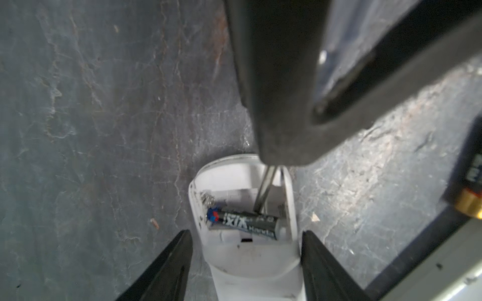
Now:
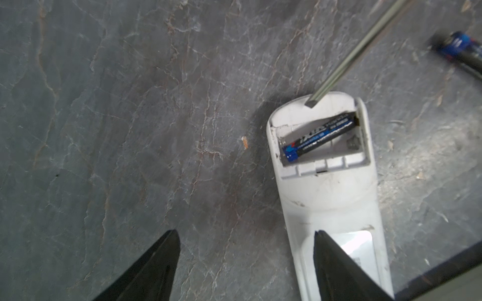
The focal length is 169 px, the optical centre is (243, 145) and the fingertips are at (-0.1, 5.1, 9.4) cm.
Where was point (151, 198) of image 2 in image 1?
[100, 288]
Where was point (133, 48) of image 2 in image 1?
[29, 163]
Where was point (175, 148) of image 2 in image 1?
[100, 241]
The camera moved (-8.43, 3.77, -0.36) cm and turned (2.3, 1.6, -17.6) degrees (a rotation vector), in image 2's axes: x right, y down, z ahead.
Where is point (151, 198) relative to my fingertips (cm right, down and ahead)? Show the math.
Same point in image 1: (100, 288)
Lens distortion: small
With the camera's turn undone = (100, 288) rotated by (-2.3, -1.6, 17.6) degrees = (47, 250)
Shift in x = 47 - 151 = -104 px
Pixels from centre = 47 - 243 = -196 px
Depth = (focal length · move right - pixels from centre · move ahead) / shift = (169 · (-8.43) - (-196) · (-0.36)) / (-104) = (-1424.67 - 70.56) / (-104) = -1495.23 / (-104) = 14.4 cm
Right of the camera ≈ -8.0 cm
Down from the camera ≈ 4.2 cm
From the fingertips = (right, down, depth) - fingertips = (-8.0, 4.2, 14.4) - (-0.1, 5.1, 9.4) = (-7.9, -0.9, 5.0) cm
Is that point where the fingertips would close? no
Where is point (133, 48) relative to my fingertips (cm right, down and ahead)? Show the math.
Same point in image 1: (29, 163)
Lens distortion: small
With the camera's turn undone = (29, 163) rotated by (-2.3, -1.6, 17.6) degrees = (21, 102)
Shift in x = 21 - 133 = -112 px
Pixels from centre = 21 - 243 = -222 px
Depth = (focal length · move right - pixels from centre · move ahead) / shift = (169 · (-8.43) - (-222) · (-0.36)) / (-112) = (-1424.67 - 79.92) / (-112) = -1504.59 / (-112) = 13.4 cm
Right of the camera ≈ -8.9 cm
Down from the camera ≈ -7.3 cm
From the fingertips = (right, down, depth) - fingertips = (-8.9, -7.3, 13.4) - (-0.1, 5.1, 9.4) = (-8.8, -12.4, 4.0) cm
Is that point where the fingertips would close? no
